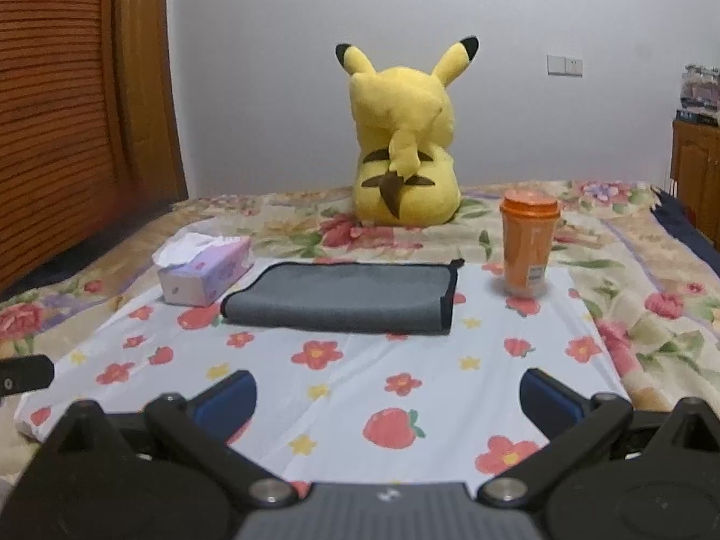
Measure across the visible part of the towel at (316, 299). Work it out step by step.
Actual span ≈ 30.5 cm
Endpoints: (222, 301), (454, 297)
Span in the image = √((454 - 222)² + (301 - 297)²) = 232 px
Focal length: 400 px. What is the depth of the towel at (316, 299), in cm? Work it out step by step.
Depth = focal length · actual span / span in the image = 400 · 30.5 / 232 = 52.6 cm
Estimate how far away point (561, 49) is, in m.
1.482
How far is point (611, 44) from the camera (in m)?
1.415
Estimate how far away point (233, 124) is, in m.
1.849
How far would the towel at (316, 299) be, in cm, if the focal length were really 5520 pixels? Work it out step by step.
Depth = focal length · actual span / span in the image = 5520 · 30.5 / 232 = 725.7 cm
